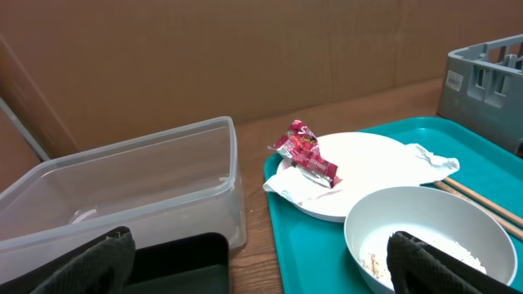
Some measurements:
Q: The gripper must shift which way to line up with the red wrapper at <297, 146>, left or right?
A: Pretty sure it's right.
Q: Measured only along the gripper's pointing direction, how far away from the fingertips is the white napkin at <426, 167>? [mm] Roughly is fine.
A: Looks like 193 millimeters.
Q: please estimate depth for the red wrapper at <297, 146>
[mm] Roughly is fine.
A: The depth is 385 millimeters.
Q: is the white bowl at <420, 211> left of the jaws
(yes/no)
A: no
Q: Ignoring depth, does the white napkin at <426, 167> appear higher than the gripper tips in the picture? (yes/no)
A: Yes.
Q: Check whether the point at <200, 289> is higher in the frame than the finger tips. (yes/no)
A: No.
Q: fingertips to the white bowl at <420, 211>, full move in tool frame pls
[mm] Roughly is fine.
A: Using the gripper's own axes, the move from the fingertips to the white bowl at <420, 211> is 155 millimeters to the right, 96 millimeters down and 134 millimeters forward.
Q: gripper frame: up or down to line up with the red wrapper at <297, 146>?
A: For pointing at the red wrapper at <297, 146>, the required vertical shift in the gripper's own frame is down.
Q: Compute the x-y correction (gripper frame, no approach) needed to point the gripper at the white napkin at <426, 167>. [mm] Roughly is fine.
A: Move 190 millimeters to the right and 82 millimeters down.
